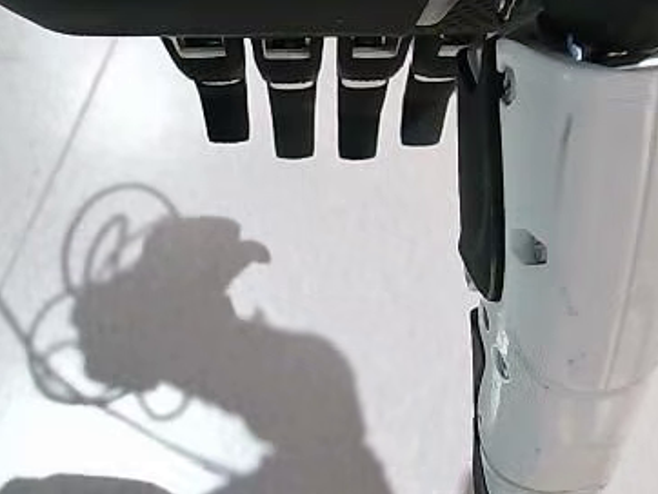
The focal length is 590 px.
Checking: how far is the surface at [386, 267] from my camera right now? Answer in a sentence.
The camera depth at the surface at [386, 267] is 23.5 in.
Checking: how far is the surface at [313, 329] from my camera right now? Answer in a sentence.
The camera depth at the surface at [313, 329] is 22.3 in.
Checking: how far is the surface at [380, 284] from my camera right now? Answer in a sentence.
The camera depth at the surface at [380, 284] is 23.3 in.
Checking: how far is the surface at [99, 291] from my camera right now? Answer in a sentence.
The camera depth at the surface at [99, 291] is 20.7 in.
